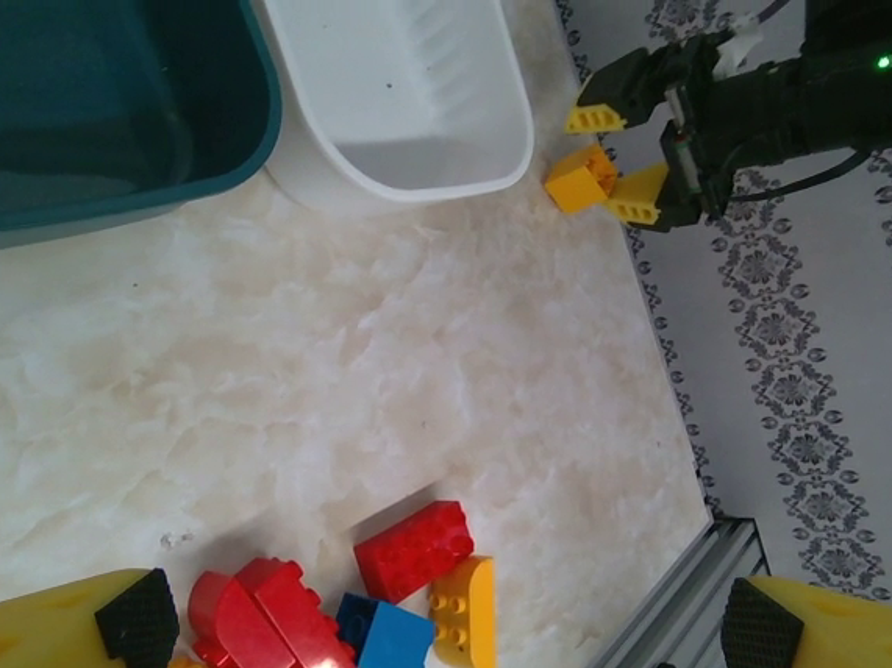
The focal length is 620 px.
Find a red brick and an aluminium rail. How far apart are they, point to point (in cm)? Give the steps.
Red brick: at (413, 550), depth ≈ 32.2 cm
Aluminium rail: at (658, 656), depth ≈ 48.8 cm
Gap in the image plane ≈ 22.9 cm
Depth gap = 48.8 - 32.2 = 16.6 cm
Distance = √(gap in the image plane² + depth gap²) = √(22.9² + 16.6²) = 28.3 cm
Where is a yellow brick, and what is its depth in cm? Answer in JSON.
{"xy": [466, 614], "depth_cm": 32.7}
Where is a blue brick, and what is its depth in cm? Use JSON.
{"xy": [386, 640], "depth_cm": 29.0}
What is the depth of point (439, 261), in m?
0.391
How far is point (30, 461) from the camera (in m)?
0.233
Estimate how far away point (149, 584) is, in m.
0.087
